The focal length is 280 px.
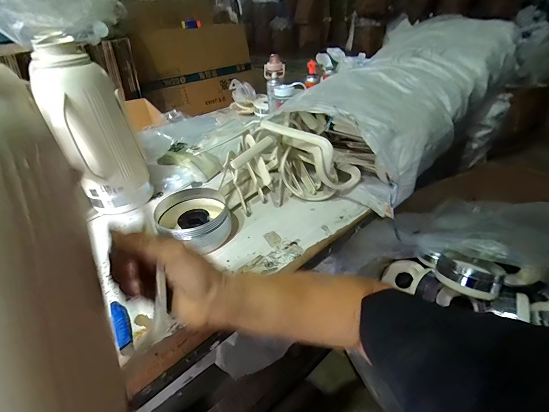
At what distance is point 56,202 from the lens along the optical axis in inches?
7.53

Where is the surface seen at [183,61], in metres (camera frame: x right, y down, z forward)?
(-0.738, -1.168, 2.230)

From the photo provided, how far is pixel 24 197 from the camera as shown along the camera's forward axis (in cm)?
16.4

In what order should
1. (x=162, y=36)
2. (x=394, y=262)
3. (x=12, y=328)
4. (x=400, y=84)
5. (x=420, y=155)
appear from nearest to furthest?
1. (x=12, y=328)
2. (x=420, y=155)
3. (x=400, y=84)
4. (x=394, y=262)
5. (x=162, y=36)

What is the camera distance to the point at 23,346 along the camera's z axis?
0.177m

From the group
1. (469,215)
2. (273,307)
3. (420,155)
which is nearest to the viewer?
(273,307)

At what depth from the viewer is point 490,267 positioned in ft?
2.643

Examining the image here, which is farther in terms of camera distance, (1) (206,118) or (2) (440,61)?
(1) (206,118)

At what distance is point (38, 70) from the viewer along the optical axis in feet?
1.766

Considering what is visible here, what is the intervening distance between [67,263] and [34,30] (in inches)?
79.25

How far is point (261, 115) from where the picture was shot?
45.64 inches

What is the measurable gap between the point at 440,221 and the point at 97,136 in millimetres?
989

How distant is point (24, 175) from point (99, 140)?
520mm

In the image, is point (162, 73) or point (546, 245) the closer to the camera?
point (546, 245)

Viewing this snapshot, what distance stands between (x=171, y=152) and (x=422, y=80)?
734 mm

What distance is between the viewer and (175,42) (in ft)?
7.064

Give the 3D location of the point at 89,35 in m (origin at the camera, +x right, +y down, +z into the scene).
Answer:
(-1.102, -1.019, 1.649)

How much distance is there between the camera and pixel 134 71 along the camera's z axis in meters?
1.908

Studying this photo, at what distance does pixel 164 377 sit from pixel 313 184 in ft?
1.736

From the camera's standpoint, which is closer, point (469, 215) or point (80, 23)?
point (469, 215)

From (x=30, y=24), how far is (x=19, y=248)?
204.3 cm

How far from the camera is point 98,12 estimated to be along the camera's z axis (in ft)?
5.697

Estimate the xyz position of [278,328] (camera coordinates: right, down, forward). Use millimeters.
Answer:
(4, 130, 295)
